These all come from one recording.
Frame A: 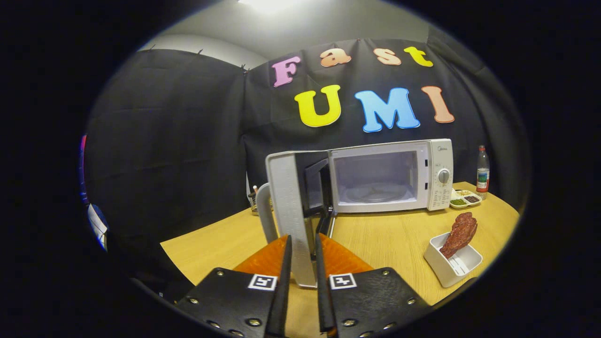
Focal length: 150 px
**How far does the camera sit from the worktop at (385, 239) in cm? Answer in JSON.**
{"answer_cm": 28.4}

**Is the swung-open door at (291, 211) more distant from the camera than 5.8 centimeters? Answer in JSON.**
{"answer": true}

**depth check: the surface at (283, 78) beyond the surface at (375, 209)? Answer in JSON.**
{"answer": true}

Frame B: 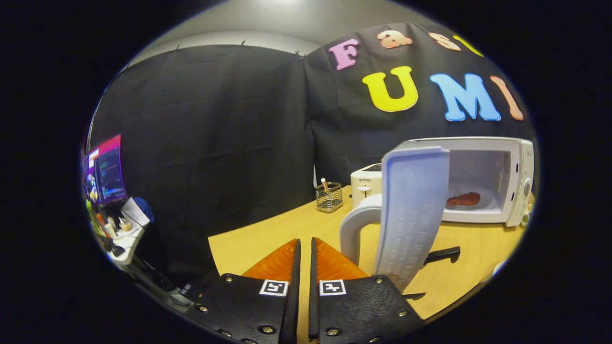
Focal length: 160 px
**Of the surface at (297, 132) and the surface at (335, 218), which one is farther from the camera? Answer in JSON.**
{"answer": "surface at (297, 132)"}

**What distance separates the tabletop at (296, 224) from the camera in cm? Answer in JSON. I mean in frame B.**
{"answer_cm": 51.1}

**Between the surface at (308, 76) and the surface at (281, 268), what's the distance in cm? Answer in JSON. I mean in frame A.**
{"answer_cm": 116.0}

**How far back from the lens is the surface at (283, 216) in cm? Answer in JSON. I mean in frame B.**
{"answer_cm": 62.1}

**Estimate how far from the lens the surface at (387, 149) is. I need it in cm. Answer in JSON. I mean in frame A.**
{"answer_cm": 36.3}

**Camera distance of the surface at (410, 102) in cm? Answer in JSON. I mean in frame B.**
{"answer_cm": 55.9}

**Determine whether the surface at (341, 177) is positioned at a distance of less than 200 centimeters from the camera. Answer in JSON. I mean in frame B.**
{"answer": true}

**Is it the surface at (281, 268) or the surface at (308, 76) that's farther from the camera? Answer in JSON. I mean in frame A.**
{"answer": "surface at (308, 76)"}

